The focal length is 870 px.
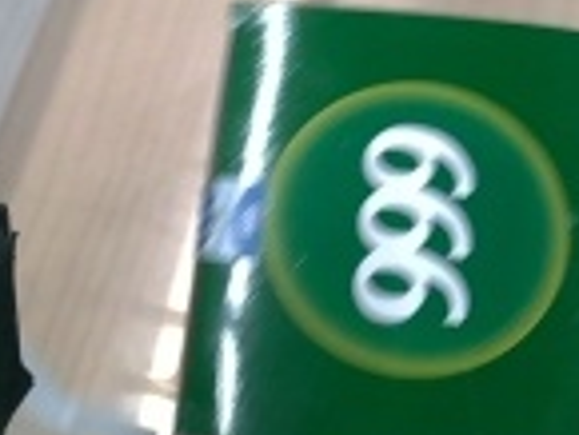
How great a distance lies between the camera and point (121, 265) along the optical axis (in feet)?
0.809

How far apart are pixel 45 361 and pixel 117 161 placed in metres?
0.062

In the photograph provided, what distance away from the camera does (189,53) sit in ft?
0.871

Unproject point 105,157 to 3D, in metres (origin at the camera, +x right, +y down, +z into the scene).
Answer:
(-0.055, -0.018, 0.257)

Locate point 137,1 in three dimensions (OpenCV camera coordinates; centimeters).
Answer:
(-4.8, -6.8, 27.1)

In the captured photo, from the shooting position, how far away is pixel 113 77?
0.867 feet

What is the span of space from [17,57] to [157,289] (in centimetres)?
8.9

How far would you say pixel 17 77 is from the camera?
266mm

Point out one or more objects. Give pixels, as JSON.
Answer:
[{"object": "green box", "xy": [409, 253]}]

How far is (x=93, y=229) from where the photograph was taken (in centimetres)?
25.0

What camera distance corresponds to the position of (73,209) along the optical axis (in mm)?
252

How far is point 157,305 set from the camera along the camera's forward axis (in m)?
0.243

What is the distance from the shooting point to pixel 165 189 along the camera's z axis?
0.831ft
